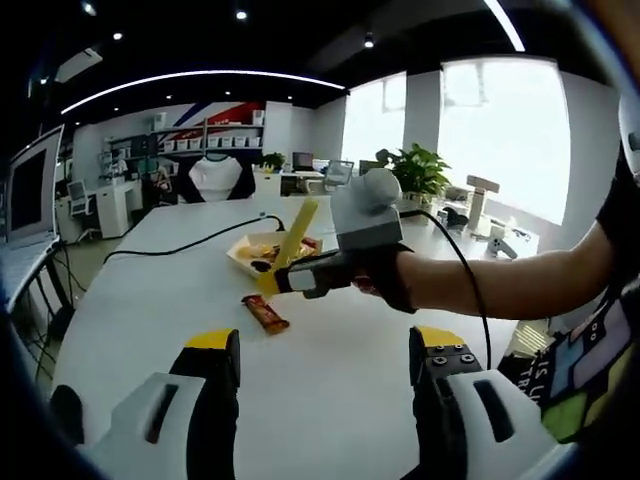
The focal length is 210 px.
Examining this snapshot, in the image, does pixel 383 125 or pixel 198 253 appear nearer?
pixel 198 253

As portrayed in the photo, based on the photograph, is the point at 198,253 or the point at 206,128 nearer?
the point at 198,253

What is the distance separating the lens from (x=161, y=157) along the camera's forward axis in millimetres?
3303

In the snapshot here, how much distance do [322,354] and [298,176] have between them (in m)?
3.282

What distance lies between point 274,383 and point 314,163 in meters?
3.566

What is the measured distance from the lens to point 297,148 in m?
4.831

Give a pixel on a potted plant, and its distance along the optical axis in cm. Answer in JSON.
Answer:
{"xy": [419, 172], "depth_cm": 81.8}

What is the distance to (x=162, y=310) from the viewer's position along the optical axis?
24.4cm

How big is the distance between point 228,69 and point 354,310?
3.860 meters

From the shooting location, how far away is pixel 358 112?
347.7cm

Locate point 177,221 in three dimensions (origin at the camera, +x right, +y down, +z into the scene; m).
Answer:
(-0.562, -0.061, 0.648)

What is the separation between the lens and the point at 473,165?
73.41 inches

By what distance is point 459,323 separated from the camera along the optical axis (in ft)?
0.921

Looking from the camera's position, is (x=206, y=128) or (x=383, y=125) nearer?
(x=383, y=125)

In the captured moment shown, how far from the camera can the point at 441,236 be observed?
72.8 centimetres

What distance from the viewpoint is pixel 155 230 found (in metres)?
0.541

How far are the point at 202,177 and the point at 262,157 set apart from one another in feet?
7.717

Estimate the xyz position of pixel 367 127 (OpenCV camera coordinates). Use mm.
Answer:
(733, -1968, 3344)
